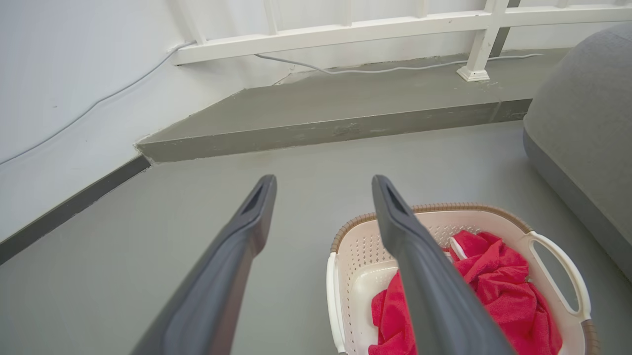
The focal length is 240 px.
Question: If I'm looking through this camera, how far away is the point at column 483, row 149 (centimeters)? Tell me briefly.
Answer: 60.6 centimetres from the camera.

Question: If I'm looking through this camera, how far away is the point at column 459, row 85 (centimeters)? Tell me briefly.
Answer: 70.4 centimetres from the camera.

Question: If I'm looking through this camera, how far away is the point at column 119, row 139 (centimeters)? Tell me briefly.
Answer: 60.2 centimetres from the camera.

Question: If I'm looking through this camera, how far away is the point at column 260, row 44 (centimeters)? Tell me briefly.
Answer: 60.5 centimetres from the camera.

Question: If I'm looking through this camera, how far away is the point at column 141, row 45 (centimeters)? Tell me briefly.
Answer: 54.5 centimetres from the camera.

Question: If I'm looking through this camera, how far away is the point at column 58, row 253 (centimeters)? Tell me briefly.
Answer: 51.4 centimetres from the camera.

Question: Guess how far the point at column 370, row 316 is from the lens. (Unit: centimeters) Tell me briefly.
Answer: The camera is 37.4 centimetres from the point at column 370, row 316.

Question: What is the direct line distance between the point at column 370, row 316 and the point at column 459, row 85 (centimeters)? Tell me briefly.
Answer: Looks like 67.8 centimetres.

